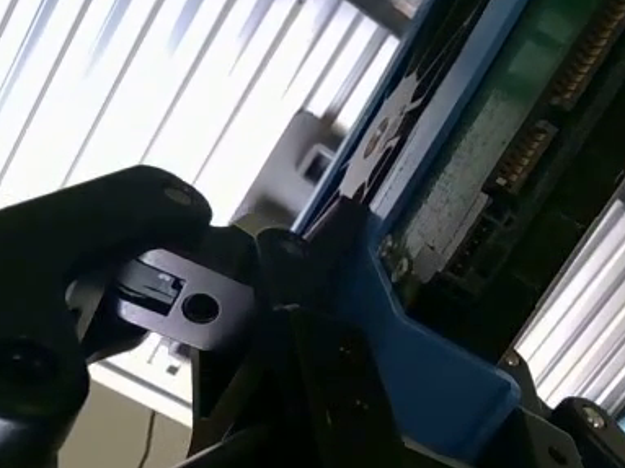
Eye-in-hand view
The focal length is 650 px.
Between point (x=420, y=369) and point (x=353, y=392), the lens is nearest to point (x=353, y=392).
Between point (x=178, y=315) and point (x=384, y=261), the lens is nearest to point (x=178, y=315).
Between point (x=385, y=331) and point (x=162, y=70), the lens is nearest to point (x=385, y=331).
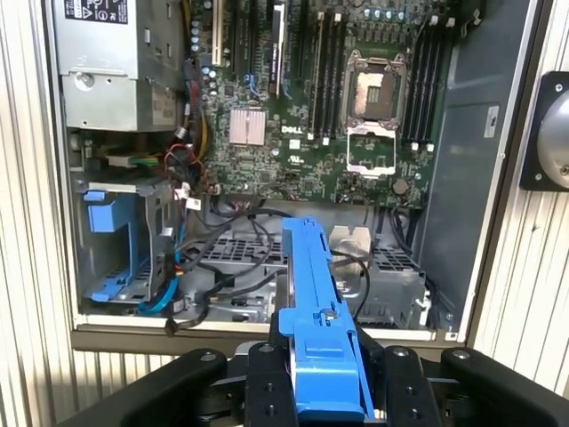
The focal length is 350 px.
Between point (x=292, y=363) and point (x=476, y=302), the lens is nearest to point (x=292, y=363).
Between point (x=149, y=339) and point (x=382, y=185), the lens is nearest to point (x=149, y=339).
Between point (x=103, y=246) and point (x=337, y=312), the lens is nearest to point (x=337, y=312).
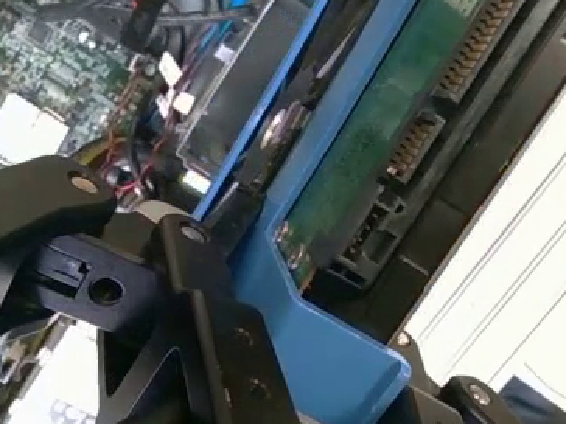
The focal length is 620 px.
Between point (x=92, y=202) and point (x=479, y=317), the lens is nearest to point (x=92, y=202).
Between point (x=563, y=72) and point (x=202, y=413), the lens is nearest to point (x=202, y=413).
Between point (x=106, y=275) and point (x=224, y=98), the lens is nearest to point (x=106, y=275).
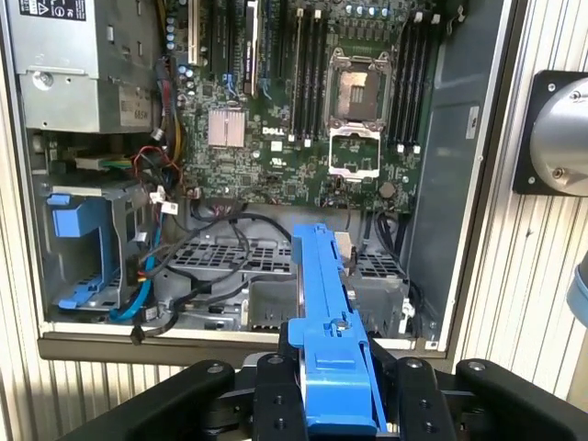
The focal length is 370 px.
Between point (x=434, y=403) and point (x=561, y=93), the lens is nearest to point (x=434, y=403).
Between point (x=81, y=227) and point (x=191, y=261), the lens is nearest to point (x=81, y=227).
